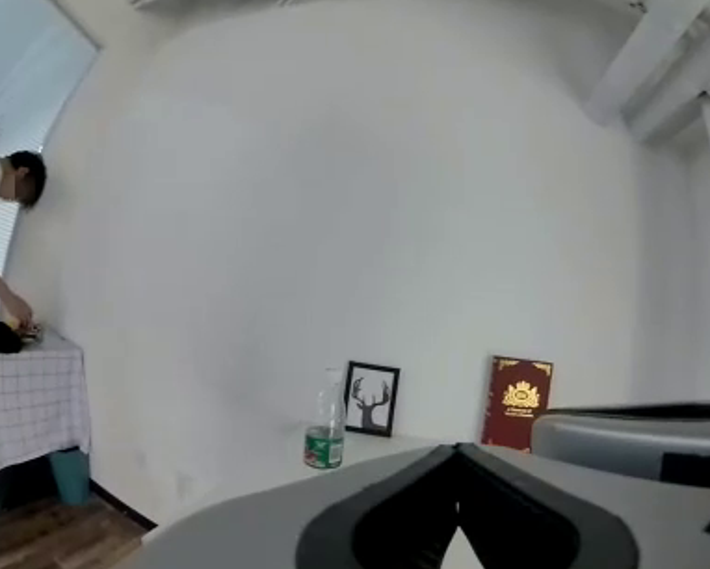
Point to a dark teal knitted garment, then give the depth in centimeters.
no dark teal knitted garment in view
